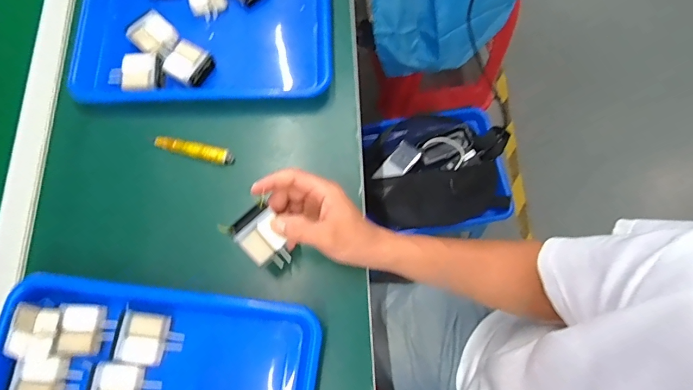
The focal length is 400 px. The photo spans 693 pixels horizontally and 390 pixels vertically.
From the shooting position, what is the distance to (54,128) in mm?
517

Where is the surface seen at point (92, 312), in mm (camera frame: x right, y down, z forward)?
(-269, 124, 427)

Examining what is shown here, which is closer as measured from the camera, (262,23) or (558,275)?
(558,275)

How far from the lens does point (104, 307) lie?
433 mm

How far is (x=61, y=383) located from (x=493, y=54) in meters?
1.101

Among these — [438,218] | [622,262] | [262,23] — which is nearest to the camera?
[622,262]

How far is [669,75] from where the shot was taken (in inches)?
63.27

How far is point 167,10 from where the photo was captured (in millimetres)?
554

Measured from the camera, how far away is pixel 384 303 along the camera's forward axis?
619mm

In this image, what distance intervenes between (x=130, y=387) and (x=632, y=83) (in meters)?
2.121

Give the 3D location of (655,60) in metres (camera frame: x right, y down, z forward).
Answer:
(1.226, -0.535, 1.602)

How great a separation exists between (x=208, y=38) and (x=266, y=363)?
0.428 m

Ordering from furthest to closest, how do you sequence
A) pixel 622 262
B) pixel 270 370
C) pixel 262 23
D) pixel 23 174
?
pixel 262 23, pixel 23 174, pixel 270 370, pixel 622 262

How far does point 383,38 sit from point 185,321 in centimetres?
70.4

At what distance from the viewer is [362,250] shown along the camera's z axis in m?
0.421

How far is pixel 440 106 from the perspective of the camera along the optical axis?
1268 millimetres

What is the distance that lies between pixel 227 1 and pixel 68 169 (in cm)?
30.7

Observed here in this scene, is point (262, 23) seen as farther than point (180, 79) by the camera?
Yes

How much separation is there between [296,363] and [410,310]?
0.231m

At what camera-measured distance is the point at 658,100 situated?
1738 millimetres

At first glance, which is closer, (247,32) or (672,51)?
(247,32)

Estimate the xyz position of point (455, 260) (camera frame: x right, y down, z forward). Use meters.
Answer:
(0.121, 0.072, 0.447)

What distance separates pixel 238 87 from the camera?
21.80 inches
